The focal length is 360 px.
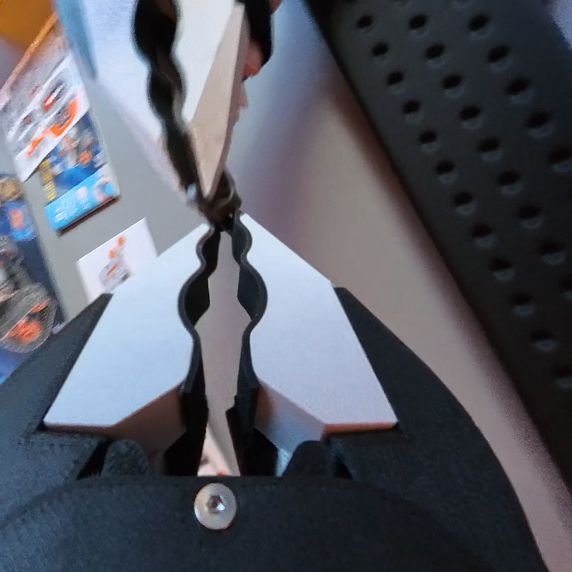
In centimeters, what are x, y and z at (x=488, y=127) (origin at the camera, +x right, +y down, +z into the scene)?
(11.1, -9.1, 21.9)

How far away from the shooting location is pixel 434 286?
267 mm

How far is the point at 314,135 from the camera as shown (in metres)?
0.276

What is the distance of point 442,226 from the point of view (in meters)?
0.240

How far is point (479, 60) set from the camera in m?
0.214

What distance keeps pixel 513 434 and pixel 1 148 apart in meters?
0.641

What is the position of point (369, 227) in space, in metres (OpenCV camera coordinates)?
(0.058, -0.044, 0.275)

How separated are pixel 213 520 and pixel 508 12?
0.879 feet

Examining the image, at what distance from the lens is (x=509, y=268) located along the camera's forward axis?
231 mm

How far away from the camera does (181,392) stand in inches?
2.75

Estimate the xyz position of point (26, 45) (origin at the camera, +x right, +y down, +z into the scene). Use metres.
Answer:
(-0.329, -0.306, 0.387)

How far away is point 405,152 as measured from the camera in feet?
0.781

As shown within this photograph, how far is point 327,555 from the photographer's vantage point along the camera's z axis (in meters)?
0.050

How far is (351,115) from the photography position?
0.264 m

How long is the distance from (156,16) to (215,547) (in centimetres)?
17.3

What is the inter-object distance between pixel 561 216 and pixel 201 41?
205 millimetres

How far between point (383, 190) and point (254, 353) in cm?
21.8
